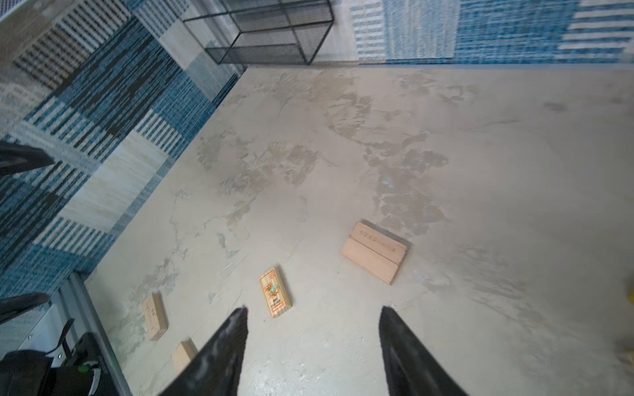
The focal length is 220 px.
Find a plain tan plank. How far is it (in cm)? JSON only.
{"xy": [355, 250], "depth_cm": 30.7}
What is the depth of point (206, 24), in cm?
66.4
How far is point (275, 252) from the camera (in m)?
0.372
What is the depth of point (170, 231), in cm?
50.1
